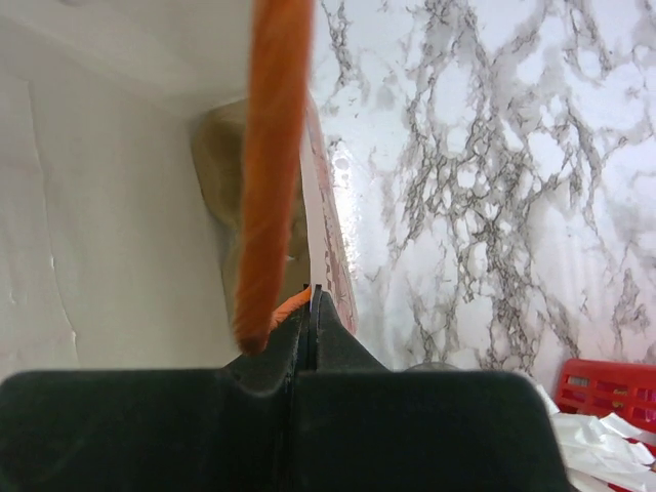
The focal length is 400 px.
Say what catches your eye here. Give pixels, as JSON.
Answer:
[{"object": "orange handle", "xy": [273, 154]}]

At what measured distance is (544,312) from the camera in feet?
1.429

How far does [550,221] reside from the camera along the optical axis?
446 mm

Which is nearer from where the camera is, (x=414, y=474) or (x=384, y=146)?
(x=414, y=474)

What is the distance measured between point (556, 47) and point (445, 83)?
0.143 metres

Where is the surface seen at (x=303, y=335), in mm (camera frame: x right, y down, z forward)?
(-7, 22, 100)

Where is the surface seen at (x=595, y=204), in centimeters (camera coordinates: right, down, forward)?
(29.9, -4.9, 45.1)

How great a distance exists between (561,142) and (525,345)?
23.4cm

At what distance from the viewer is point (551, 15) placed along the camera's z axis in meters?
0.472

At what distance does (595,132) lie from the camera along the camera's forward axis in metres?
0.460

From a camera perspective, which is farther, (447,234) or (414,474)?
(447,234)

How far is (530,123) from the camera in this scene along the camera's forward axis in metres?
0.457

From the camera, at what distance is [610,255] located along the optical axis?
44.6 centimetres

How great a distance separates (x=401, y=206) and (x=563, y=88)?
241mm

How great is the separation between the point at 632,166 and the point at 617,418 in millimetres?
376

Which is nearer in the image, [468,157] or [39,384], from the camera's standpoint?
[39,384]

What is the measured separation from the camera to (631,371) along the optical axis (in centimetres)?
32.3

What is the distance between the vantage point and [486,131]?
1.487ft
